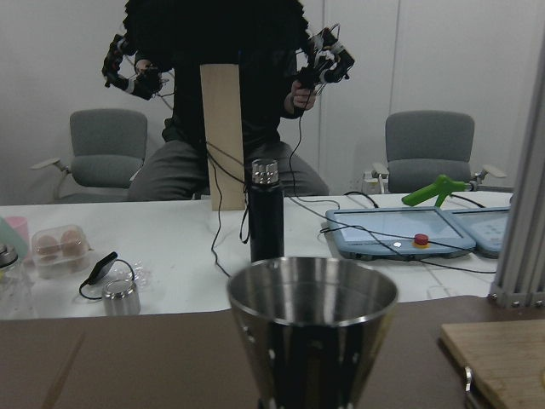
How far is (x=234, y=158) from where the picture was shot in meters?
1.057

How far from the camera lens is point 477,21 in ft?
7.269

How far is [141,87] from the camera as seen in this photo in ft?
3.740

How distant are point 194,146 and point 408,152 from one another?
1.158m

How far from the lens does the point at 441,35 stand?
7.317 ft

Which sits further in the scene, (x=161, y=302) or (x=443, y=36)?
(x=443, y=36)

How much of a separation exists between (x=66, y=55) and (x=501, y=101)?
2.487 metres

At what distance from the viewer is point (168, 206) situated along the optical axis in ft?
3.745

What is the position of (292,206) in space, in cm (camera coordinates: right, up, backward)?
(5.6, 0.0, -114.0)

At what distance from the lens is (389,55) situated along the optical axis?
2.253 metres

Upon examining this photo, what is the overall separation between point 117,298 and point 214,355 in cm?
27.4

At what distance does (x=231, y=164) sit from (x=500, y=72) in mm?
2047

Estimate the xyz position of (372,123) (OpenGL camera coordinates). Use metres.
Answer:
(0.601, 0.505, -2.391)

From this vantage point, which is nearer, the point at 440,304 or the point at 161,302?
the point at 440,304

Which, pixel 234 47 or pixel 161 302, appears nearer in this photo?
pixel 161 302

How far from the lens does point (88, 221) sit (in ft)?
3.431

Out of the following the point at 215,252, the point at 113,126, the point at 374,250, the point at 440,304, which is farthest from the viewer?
the point at 113,126

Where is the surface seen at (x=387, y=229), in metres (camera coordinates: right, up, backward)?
(0.265, -0.053, -0.921)

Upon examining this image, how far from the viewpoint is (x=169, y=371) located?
16.61 inches

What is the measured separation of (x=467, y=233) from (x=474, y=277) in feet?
0.483

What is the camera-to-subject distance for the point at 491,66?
7.595ft

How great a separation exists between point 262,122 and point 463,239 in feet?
2.590

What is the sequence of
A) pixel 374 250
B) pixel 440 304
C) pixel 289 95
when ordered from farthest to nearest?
pixel 289 95, pixel 374 250, pixel 440 304
